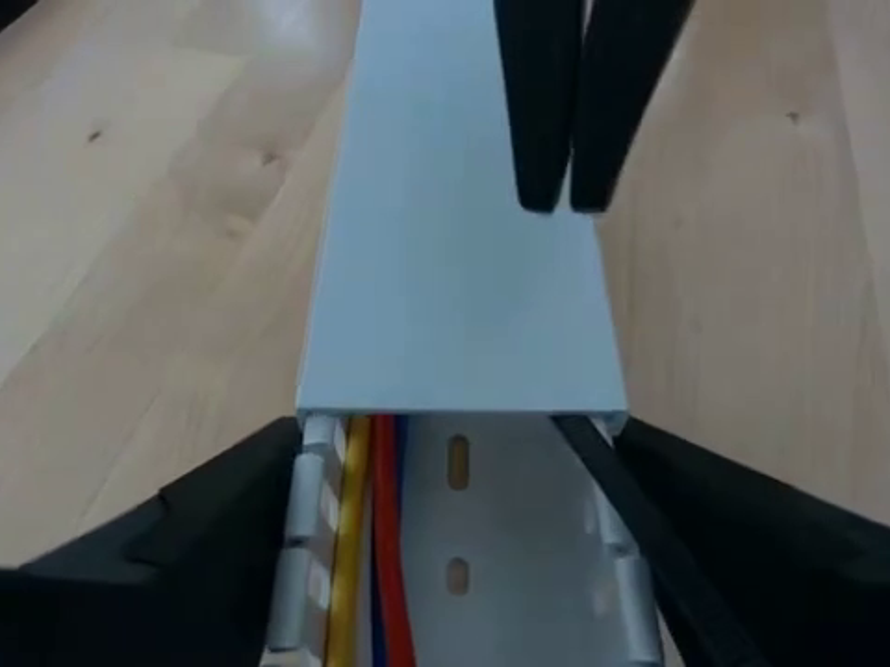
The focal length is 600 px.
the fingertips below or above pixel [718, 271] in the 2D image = below
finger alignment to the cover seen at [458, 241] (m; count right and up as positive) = (-0.001, 0.035)
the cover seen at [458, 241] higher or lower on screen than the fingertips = higher
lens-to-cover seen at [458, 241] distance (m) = 0.107
